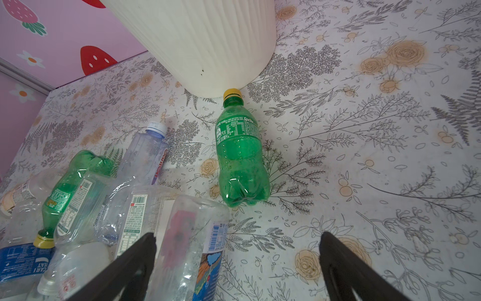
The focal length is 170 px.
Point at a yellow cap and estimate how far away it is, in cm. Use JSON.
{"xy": [44, 242], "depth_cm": 28.2}
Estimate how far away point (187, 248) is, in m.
0.17
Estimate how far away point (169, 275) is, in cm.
16.5
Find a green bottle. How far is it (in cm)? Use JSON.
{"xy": [243, 176], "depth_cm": 18.5}
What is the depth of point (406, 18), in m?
0.25
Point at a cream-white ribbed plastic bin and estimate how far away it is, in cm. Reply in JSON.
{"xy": [211, 40], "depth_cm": 22.1}
